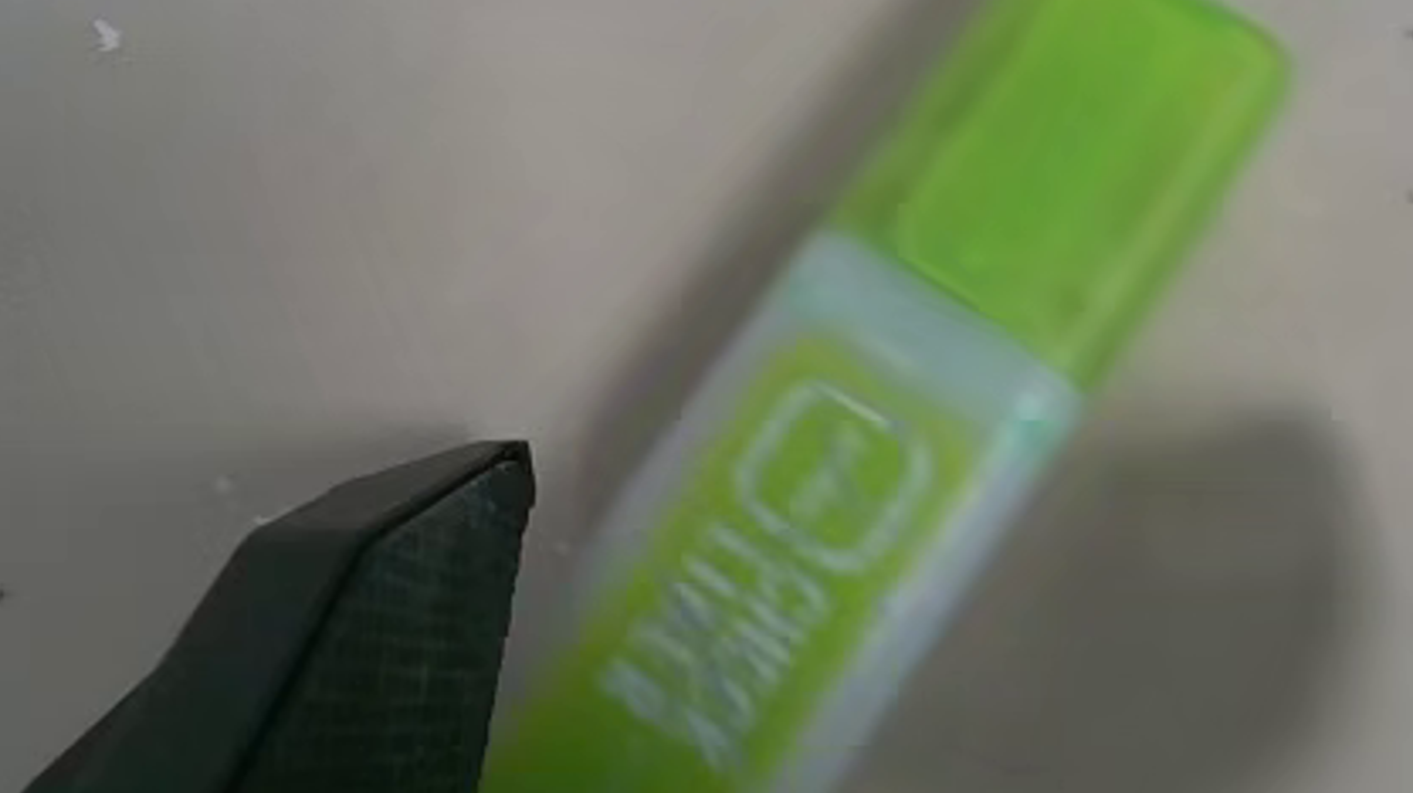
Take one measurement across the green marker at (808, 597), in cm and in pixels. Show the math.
Actual size ~ 2.7 cm
Opposite edges: (630, 481), (914, 667)
Size in pixels = sqrt((914 - 630)**2 + (667 - 481)**2) = 339 px
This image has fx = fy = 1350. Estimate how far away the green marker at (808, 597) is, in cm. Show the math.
Distance = focal length * actual size / size in pixels = 1350 * 2.7 / 339 = 10.8 cm
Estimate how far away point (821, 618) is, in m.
0.100
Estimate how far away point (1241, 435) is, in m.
0.123
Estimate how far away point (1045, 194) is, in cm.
10.8
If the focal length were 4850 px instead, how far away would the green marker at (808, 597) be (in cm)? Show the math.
Distance = focal length * actual size / size in pixels = 4850 * 2.7 / 339 = 38.6 cm
